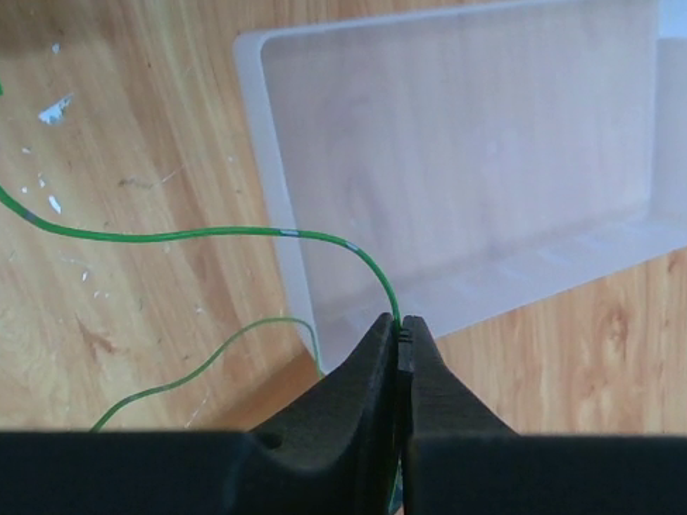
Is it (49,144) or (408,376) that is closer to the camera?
(408,376)

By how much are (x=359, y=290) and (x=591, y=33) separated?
22.4 cm

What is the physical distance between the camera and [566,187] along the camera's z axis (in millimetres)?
405

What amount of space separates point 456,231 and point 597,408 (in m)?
0.234

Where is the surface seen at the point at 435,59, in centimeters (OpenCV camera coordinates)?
(5.4, -11.4, 34.4)

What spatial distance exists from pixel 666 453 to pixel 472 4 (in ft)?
1.152

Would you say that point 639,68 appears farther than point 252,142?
Yes

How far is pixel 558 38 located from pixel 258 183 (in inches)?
8.18

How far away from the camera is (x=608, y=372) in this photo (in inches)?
19.14

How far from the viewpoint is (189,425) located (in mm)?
366

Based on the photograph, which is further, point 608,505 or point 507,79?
point 507,79

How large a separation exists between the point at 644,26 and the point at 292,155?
0.257m

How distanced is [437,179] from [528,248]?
9.3cm

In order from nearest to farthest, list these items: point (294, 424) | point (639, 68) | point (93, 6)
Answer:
point (294, 424)
point (93, 6)
point (639, 68)

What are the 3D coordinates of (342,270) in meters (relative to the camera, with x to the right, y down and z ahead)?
(0.001, 0.008, 0.367)

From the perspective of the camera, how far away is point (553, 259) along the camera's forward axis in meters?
0.395

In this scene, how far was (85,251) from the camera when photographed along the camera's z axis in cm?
31.5

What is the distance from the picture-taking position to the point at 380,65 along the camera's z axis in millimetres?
334

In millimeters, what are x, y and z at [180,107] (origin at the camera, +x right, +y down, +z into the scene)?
(-78, -74, 308)

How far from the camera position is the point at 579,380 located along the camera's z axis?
47.7 centimetres

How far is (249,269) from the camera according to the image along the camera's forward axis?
0.348m

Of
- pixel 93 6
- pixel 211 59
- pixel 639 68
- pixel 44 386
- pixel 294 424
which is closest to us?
pixel 294 424

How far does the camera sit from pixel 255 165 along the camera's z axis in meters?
0.329
